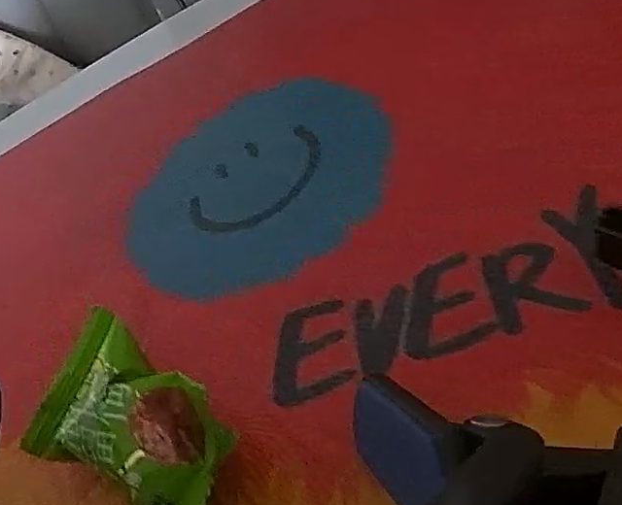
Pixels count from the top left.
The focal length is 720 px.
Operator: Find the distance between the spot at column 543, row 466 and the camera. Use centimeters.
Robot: 9.1cm
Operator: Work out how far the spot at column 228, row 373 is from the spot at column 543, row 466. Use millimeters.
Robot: 114mm
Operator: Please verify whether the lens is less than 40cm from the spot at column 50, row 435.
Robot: yes
